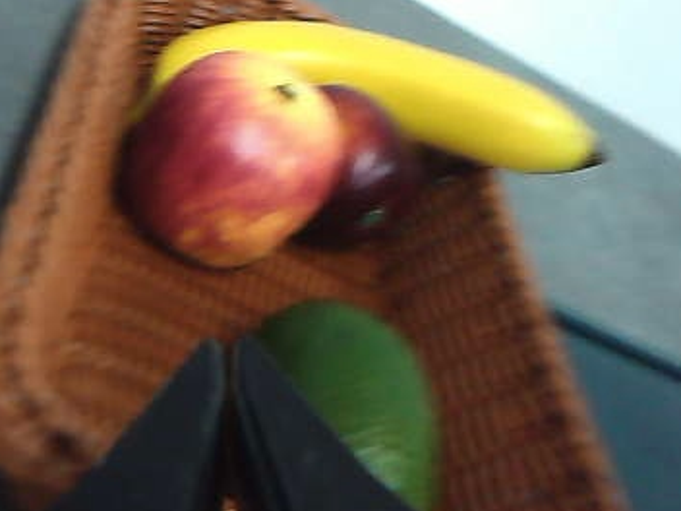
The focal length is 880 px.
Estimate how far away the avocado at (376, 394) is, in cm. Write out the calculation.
Real size ≈ 5.8 cm
Edge pixels: (298, 304), (436, 463)
Size in pixels = √((436 − 298)² + (463 − 304)²) = 211 px
Depth = focal length × real size ÷ size in pixels = 880 × 5.8 ÷ 211 = 24.2 cm
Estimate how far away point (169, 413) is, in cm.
9.9
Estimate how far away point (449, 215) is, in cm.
38.4
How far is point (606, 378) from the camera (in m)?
0.449
